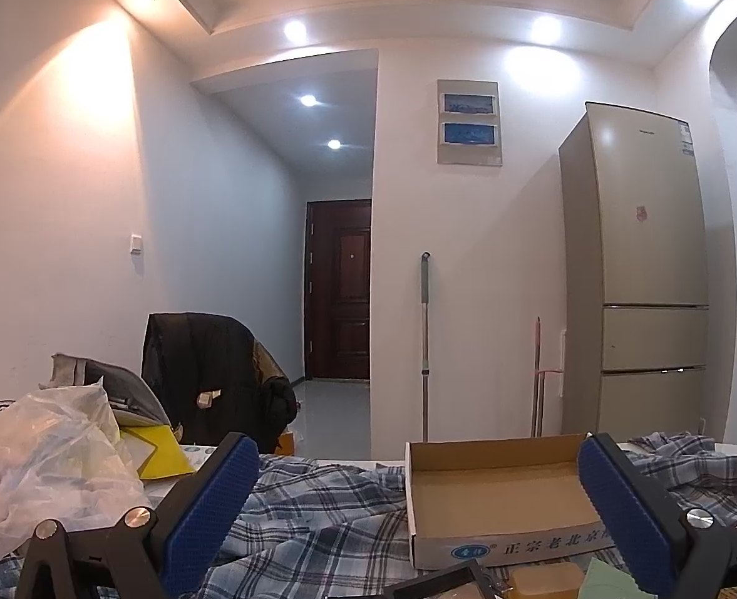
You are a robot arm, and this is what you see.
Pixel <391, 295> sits 1.81 m from the camera.
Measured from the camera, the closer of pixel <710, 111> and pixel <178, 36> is pixel <710, 111>.
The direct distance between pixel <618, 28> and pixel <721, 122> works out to 0.75 m.
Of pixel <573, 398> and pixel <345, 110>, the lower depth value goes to pixel <573, 398>.
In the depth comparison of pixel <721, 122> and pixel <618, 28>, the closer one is pixel <721, 122>.
